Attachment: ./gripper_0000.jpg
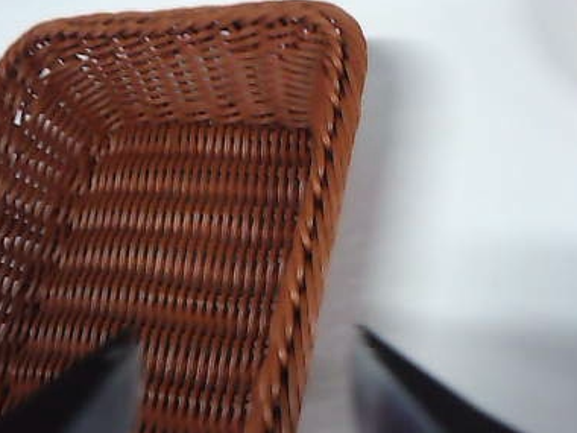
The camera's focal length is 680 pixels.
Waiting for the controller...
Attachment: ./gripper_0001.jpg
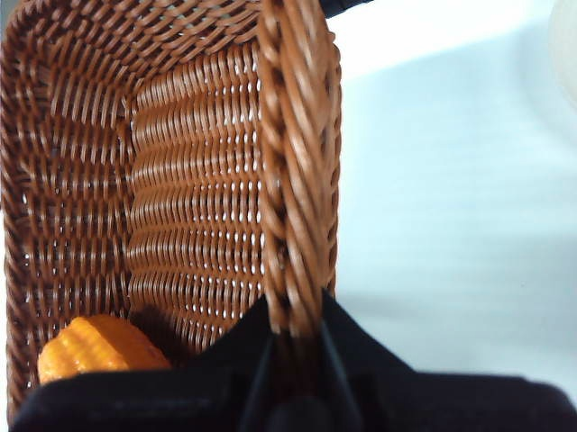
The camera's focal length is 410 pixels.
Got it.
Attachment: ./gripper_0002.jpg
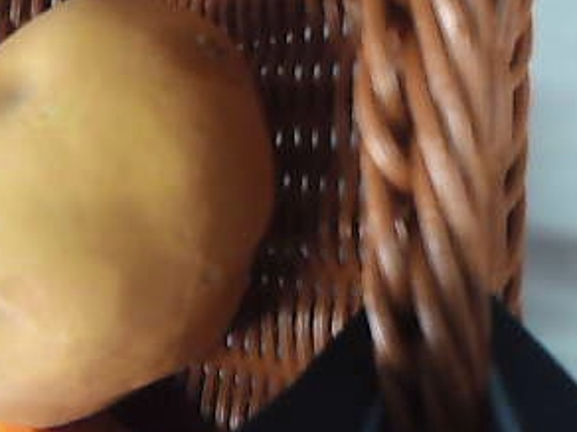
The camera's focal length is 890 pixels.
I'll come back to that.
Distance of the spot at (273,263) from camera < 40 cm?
yes
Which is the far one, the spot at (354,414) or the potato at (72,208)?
the potato at (72,208)
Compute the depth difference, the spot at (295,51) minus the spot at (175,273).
approximately 3.2 cm
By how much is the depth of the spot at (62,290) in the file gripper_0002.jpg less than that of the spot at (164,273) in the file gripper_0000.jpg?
15.2 cm
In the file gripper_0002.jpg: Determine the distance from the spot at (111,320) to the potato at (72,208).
approximately 2.3 cm
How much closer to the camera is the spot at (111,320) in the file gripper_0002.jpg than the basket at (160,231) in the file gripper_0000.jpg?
15.9 cm
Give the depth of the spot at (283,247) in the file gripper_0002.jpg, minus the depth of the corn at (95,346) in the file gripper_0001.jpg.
3.1 cm
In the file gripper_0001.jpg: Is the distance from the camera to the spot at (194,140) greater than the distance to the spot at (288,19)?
yes
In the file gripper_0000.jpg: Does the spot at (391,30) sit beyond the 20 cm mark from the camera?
yes
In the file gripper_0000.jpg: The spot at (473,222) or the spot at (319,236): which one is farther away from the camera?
the spot at (473,222)
